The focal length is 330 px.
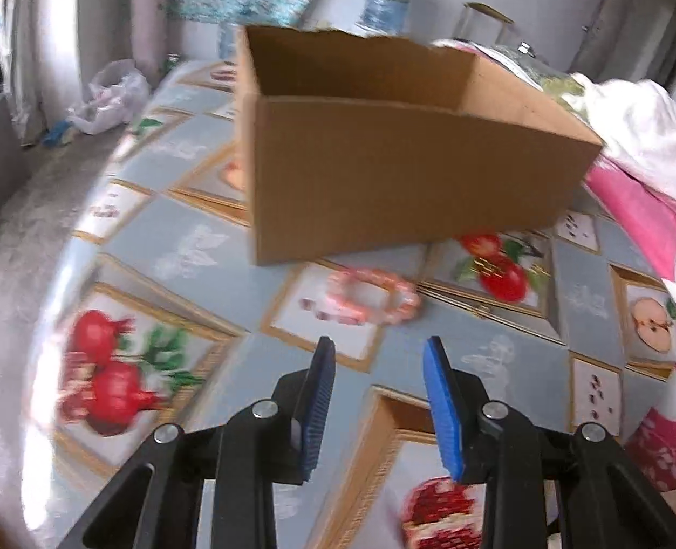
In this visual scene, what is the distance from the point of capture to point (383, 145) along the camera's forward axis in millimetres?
162

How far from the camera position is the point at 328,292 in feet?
0.686

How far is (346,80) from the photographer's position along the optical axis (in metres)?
0.326

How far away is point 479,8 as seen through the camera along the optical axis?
150.4 centimetres

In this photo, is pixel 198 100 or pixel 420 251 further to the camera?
pixel 198 100

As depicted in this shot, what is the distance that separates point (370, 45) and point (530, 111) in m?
0.191

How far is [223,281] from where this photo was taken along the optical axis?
20.3cm

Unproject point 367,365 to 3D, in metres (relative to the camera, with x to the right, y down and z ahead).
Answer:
(0.016, 0.051, 0.181)

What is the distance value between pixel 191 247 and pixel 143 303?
2.11 inches

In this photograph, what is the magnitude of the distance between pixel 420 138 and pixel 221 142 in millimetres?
222

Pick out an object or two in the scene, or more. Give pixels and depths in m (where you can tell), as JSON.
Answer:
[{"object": "pink bead bracelet", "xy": [371, 295]}, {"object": "cardboard box", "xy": [401, 186], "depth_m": 0.190}, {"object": "fruit-patterned cloth", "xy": [519, 369], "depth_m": 0.188}]

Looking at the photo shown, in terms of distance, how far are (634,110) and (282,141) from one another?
27.44 inches

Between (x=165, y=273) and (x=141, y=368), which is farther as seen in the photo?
(x=165, y=273)

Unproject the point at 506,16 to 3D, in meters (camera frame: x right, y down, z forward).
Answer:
(1.088, -1.773, 1.531)

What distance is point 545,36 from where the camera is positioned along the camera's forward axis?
1.626m

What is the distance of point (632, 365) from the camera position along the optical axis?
194 mm

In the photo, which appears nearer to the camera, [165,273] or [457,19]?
[165,273]

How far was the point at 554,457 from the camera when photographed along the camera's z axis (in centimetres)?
5.8
